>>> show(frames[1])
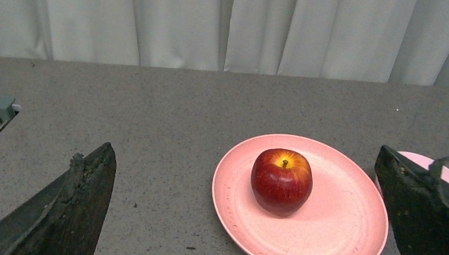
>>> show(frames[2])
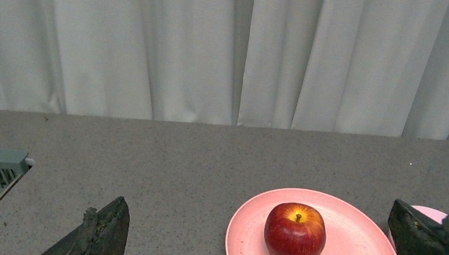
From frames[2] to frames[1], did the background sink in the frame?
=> No
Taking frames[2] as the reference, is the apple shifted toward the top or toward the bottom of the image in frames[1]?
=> Toward the top
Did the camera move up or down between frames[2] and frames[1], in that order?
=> Down
